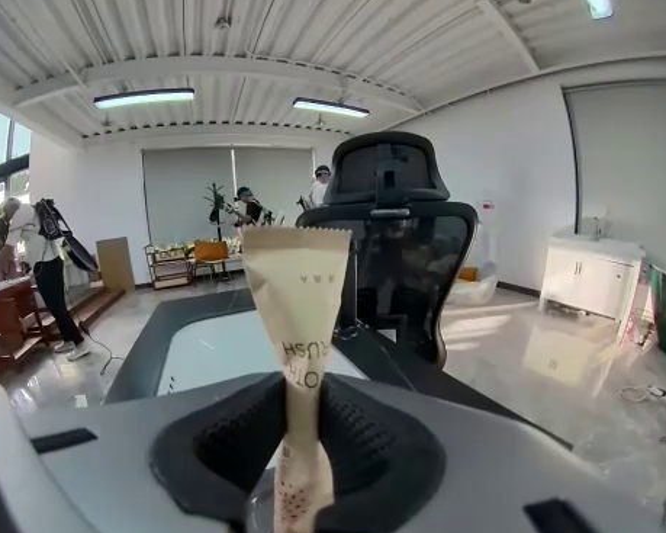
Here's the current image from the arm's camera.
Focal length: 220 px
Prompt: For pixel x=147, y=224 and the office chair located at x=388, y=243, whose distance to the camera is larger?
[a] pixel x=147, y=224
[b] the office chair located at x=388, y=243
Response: a

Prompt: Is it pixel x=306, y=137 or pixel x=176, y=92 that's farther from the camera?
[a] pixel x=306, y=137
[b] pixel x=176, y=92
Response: a

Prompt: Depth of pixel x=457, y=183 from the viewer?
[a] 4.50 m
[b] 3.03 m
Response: b

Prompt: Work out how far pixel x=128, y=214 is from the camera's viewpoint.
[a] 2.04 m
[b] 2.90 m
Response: b

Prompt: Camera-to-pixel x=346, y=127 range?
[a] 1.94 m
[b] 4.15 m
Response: b

